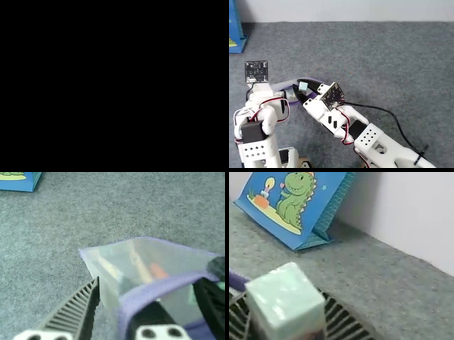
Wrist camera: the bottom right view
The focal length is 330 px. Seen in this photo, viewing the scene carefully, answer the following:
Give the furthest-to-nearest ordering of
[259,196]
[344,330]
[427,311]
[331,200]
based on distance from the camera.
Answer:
[259,196] > [331,200] > [427,311] > [344,330]

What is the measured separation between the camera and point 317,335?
0.109 metres

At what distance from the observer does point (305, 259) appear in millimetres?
483

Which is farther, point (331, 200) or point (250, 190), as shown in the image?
point (250, 190)

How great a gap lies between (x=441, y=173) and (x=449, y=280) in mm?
148

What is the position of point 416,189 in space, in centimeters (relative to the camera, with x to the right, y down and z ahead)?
(11.0, -9.8, 48.9)

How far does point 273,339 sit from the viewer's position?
9.8cm

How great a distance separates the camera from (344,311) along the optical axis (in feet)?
0.369

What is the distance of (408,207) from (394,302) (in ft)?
0.531

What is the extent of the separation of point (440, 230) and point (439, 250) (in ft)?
0.101

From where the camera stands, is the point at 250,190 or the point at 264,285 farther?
the point at 250,190

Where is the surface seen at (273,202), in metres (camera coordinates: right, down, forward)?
(-0.115, -0.091, 0.539)

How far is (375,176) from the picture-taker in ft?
1.742

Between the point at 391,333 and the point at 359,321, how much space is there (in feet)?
0.926

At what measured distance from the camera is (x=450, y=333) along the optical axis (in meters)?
0.389

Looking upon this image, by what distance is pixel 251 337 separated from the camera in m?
0.105

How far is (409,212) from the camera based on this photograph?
509 mm

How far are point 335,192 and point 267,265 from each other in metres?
0.145

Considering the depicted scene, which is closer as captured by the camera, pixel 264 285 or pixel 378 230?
pixel 264 285

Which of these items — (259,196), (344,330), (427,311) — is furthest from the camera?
(259,196)

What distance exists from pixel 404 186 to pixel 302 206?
0.159 metres

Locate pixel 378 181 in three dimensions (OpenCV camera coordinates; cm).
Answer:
(5.9, -12.2, 53.0)

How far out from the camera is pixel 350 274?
0.463m
